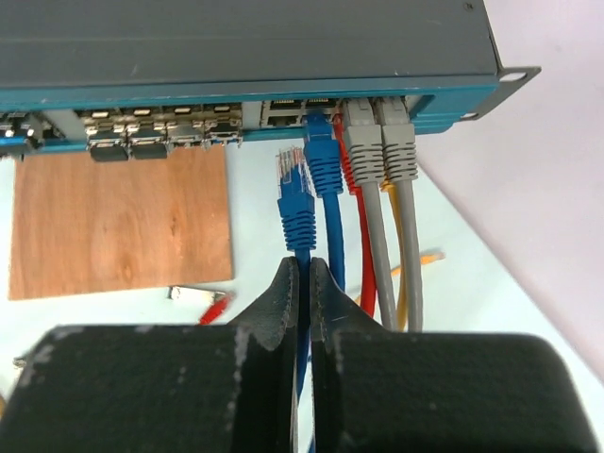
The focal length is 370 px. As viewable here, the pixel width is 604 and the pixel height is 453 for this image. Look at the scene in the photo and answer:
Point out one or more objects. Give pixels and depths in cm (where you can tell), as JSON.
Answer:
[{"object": "blue cable", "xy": [303, 254]}, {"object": "switch", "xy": [245, 42], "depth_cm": 13.4}]

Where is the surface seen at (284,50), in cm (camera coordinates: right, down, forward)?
(-1.4, -6.3, 13.6)

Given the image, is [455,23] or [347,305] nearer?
[347,305]

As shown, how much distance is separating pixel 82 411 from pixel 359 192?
0.416 feet

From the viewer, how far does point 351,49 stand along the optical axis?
14.0 centimetres

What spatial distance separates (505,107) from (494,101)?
187mm

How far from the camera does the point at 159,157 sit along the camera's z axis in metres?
0.141

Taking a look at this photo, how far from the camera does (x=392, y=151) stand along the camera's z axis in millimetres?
146

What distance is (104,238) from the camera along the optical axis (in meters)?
0.379

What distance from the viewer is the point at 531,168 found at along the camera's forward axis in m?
0.350

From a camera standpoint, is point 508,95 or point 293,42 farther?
point 508,95

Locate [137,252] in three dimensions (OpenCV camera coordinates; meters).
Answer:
(-0.192, 0.031, 0.383)

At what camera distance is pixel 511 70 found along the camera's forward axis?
0.491 feet

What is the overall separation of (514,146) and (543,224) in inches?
3.57

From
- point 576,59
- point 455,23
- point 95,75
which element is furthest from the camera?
point 576,59

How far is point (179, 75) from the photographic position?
126mm

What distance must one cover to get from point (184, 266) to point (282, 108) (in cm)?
29.3

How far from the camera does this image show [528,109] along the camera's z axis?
316mm
